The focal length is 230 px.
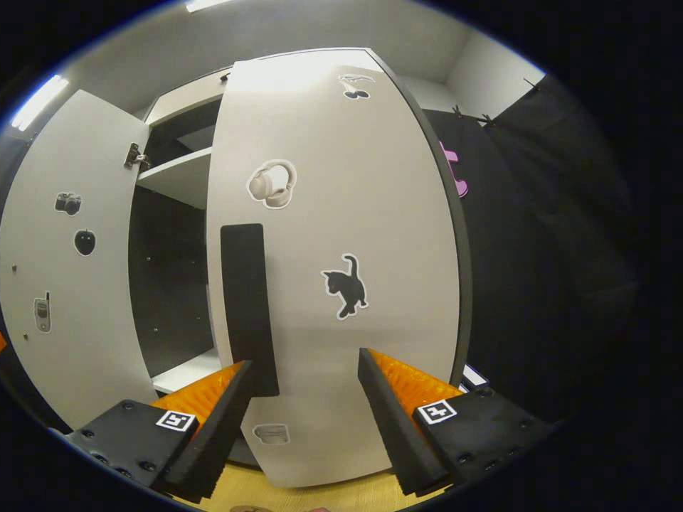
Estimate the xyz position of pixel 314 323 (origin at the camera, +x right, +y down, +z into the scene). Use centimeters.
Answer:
(-2.3, 6.8, 19.3)

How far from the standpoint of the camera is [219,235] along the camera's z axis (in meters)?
0.191

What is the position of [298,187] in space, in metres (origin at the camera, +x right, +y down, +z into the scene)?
(-0.039, -0.075, 0.205)

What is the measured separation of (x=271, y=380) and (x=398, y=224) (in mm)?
193

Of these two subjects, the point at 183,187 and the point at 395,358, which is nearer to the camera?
the point at 395,358

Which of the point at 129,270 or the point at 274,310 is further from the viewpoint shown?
the point at 129,270

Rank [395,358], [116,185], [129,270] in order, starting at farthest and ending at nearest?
[129,270]
[116,185]
[395,358]

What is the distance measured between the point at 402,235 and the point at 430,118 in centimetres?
99.5

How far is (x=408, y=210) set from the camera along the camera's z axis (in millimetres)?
212

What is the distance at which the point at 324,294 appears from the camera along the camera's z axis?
197mm

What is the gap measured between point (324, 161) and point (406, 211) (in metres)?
0.098

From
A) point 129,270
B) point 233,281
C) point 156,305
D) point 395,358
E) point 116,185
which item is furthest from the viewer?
point 156,305

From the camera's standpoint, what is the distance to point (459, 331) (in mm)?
205

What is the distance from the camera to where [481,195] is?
2.511 ft

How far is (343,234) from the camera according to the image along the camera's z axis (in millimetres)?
205

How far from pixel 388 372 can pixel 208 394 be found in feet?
0.336

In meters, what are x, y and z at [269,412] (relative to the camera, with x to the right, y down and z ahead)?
(-0.066, 0.189, 0.178)

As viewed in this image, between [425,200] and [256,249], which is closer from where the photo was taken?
[256,249]

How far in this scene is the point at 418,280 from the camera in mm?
206

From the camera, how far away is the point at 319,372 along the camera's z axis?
189 mm

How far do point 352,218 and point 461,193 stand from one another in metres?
0.768

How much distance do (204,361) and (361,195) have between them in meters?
0.586

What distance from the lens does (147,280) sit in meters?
0.363
